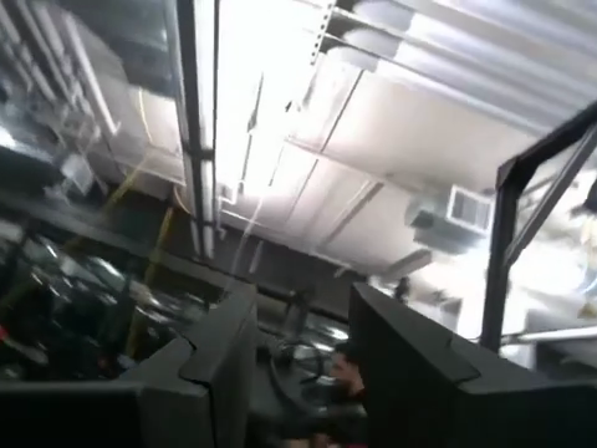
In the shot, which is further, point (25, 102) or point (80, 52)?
point (25, 102)

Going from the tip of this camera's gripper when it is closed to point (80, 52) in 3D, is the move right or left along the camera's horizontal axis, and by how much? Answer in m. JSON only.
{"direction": "left", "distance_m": 1.640}

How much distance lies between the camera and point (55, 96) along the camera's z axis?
3413 millimetres

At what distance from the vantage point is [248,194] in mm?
4298

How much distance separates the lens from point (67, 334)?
13.557 ft

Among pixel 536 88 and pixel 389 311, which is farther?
pixel 536 88

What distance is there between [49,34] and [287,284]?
355.7 cm

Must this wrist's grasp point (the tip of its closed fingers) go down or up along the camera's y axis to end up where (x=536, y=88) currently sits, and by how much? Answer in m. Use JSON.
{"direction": "up", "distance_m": 0.549}

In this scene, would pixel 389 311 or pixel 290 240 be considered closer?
pixel 389 311

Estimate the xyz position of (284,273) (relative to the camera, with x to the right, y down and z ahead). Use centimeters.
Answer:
(-19.0, 62.5, 511.8)

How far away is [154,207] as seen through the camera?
4891 millimetres

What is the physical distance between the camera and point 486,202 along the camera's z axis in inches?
124.53

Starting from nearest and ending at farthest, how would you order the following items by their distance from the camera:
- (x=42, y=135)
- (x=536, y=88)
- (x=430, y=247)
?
1. (x=536, y=88)
2. (x=430, y=247)
3. (x=42, y=135)

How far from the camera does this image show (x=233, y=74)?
8.960 feet

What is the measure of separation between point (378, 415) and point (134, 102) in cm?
367.3

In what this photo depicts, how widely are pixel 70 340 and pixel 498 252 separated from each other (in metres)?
4.499

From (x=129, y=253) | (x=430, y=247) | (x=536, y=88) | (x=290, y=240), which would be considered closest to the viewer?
(x=536, y=88)

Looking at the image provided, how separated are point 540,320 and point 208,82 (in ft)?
11.259

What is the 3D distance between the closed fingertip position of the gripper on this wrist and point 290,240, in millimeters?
4933

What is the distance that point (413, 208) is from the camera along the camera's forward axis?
3.257 metres

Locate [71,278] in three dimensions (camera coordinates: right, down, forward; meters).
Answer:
(-2.559, 0.611, 4.352)

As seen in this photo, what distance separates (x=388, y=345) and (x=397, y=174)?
3.367m

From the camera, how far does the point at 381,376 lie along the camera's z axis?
86 millimetres

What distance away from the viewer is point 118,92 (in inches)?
127.86

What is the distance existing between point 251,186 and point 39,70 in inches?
82.42

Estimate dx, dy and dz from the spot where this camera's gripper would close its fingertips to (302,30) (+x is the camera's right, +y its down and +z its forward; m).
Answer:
(0.013, -0.831, 1.587)

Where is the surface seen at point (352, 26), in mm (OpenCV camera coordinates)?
(213, -785, 1624)
